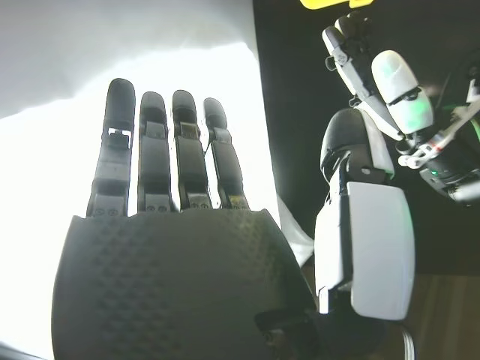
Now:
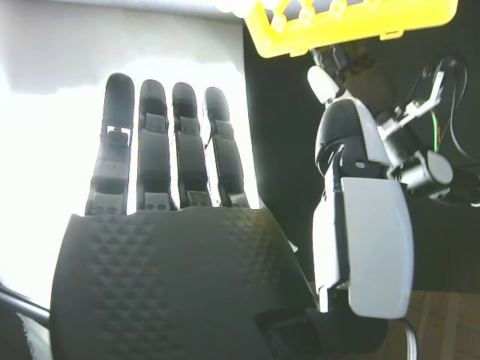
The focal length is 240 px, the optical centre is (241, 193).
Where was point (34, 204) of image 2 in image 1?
[20, 255]
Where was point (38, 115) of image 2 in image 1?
[2, 146]
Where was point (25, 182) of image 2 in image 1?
[3, 232]
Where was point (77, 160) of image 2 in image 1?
[64, 193]
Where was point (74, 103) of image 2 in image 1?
[47, 122]
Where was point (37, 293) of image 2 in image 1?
[45, 348]
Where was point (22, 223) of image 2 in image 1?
[10, 278]
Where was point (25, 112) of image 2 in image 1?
out of view
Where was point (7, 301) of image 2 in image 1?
out of view
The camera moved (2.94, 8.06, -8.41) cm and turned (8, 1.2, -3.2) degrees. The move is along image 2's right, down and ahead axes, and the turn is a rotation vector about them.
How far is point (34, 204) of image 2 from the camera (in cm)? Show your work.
Same point in image 1: (20, 255)
Lens distortion: too large to triangulate
Estimated depth: about 34.0 cm
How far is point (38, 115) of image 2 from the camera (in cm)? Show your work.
Same point in image 1: (2, 146)
Lens distortion: too large to triangulate
Estimated depth: about 33.0 cm
